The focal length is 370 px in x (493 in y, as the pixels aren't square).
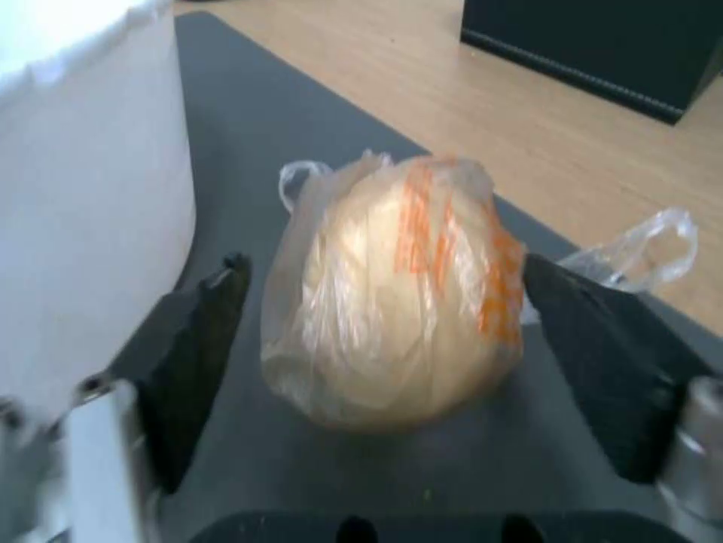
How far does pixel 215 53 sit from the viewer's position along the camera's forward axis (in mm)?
334

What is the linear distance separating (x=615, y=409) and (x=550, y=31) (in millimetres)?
311

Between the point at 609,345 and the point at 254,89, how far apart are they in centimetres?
27.2

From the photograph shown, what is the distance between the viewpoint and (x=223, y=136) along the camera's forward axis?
244 mm

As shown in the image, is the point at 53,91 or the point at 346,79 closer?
the point at 53,91

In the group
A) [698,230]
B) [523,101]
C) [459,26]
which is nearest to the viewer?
[698,230]

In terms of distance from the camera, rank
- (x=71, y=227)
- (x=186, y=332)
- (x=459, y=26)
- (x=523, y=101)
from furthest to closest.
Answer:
(x=459, y=26), (x=523, y=101), (x=71, y=227), (x=186, y=332)

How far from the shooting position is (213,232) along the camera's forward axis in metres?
0.188

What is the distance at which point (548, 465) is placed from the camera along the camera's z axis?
0.118 m

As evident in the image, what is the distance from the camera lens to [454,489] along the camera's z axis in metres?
0.115

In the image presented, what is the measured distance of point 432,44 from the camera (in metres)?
0.347

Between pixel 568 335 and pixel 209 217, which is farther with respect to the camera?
pixel 209 217

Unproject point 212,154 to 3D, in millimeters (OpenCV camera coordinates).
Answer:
(-94, -56, 230)

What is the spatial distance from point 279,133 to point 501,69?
0.194m

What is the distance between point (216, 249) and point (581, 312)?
0.506 ft

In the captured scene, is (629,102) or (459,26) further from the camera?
(459,26)

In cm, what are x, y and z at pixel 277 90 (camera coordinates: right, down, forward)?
(-6.5, -10.6, 28.3)

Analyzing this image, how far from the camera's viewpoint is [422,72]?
30.6 cm

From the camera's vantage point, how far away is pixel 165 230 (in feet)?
0.513

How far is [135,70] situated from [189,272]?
0.069 meters

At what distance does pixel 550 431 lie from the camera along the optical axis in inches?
4.90

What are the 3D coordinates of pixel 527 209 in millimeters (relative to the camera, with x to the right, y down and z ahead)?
(89, -26, 196)
